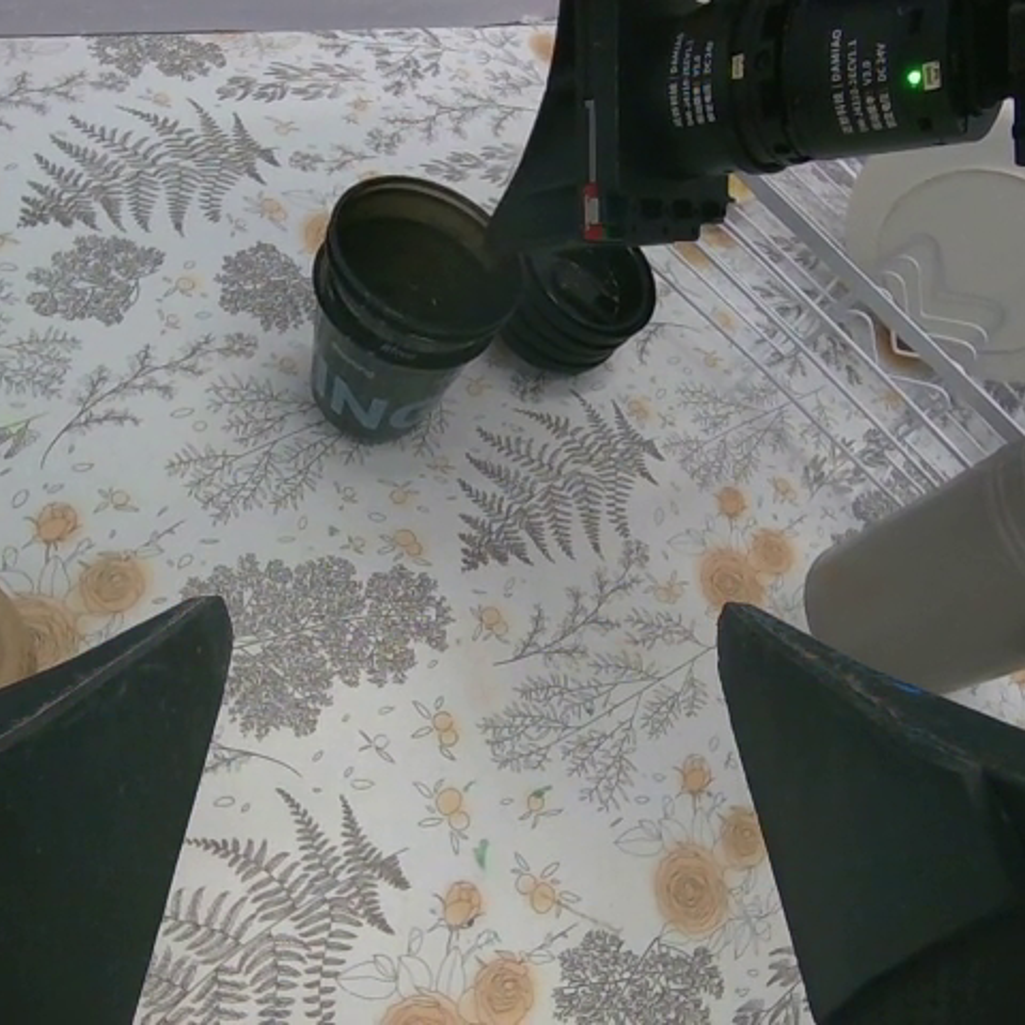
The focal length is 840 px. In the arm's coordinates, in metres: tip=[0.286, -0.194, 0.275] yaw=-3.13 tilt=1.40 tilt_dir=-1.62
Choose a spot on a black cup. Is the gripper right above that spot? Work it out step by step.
Black cup: pixel (413, 293)
Where the gripper would land: (279, 837)
Offset right in the image ≈ 0.023 m
Offset up in the image ≈ 0.239 m
Image right, in the arm's axes = (cos(yaw), sin(yaw)) = (cos(-3.13), sin(-3.13)) = (-1.000, -0.012)
Image up, in the arm's axes = (-sin(yaw), cos(yaw)) = (0.012, -1.000)
Move = offset right · image right + offset up · image up = 0.023 · (-1.000, -0.012) + 0.239 · (0.012, -1.000) = (-0.020, -0.239) m
Target = tip + move = (0.286, -0.194) + (-0.020, -0.239) = (0.266, -0.433) m
Distance to move = √((-0.020)² + (-0.239)²) = 0.240 m
Lined up (within 0.02 m)? 0.240 ≥ 0.02, so no
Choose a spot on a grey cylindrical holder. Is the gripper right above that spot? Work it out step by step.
Grey cylindrical holder: pixel (953, 596)
Where the gripper would land: (279, 837)
Offset right in the image ≈ 0.301 m
Offset up in the image ≈ 0.115 m
Image right, in the arm's axes = (cos(yaw), sin(yaw)) = (cos(-3.13), sin(-3.13)) = (-1.000, -0.012)
Image up, in the arm's axes = (-sin(yaw), cos(yaw)) = (0.012, -1.000)
Move = offset right · image right + offset up · image up = 0.301 · (-1.000, -0.012) + 0.115 · (0.012, -1.000) = (-0.300, -0.119) m
Target = tip + move = (0.286, -0.194) + (-0.300, -0.119) = (-0.014, -0.313) m
Distance to move = √((-0.300)² + (-0.119)²) = 0.323 m
Lined up (within 0.02 m)? 0.323 ≥ 0.02, so no
